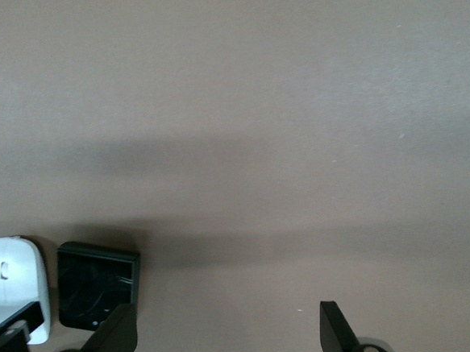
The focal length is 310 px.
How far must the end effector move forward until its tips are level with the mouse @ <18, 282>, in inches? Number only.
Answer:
4.6
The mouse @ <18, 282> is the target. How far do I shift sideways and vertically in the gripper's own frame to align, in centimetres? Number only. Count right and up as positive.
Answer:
(-19.8, -3.4)
